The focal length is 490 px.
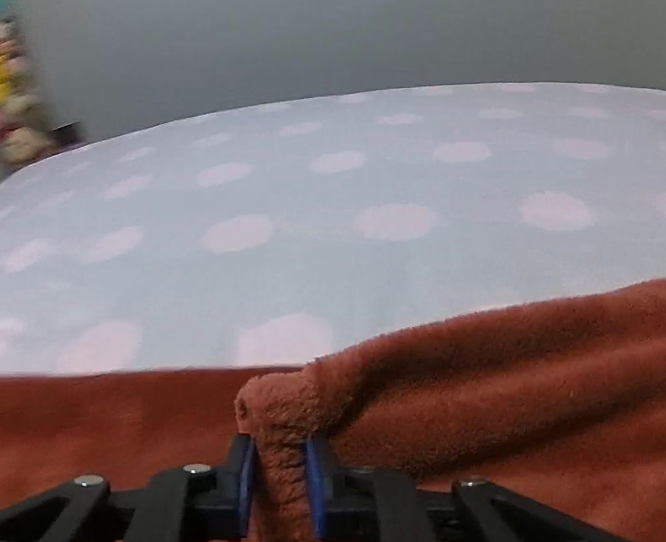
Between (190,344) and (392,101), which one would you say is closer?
(190,344)

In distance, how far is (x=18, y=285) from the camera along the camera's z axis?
40.9cm

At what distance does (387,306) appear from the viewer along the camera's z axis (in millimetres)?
306

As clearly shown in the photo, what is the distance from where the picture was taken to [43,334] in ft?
1.092

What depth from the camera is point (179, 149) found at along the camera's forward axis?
67.2 cm

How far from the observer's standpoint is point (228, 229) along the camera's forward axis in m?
0.422

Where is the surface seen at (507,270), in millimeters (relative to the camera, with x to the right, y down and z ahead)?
(120, -3, 322)

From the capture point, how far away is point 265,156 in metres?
0.572

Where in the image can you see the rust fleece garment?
(523, 412)

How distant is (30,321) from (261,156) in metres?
0.328

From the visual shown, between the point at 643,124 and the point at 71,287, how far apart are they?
731 mm

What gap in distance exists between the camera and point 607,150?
0.488 metres

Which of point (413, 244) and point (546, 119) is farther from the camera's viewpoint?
point (546, 119)

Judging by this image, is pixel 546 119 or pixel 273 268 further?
pixel 546 119

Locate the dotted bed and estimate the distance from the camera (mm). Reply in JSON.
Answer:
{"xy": [290, 199], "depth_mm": 458}

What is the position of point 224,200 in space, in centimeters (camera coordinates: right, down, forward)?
(-10.7, -7.2, 48.0)

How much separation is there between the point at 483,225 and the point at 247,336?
0.669 ft

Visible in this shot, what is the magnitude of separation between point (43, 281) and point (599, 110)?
74.7 centimetres

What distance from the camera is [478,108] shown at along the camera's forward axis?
0.644 metres
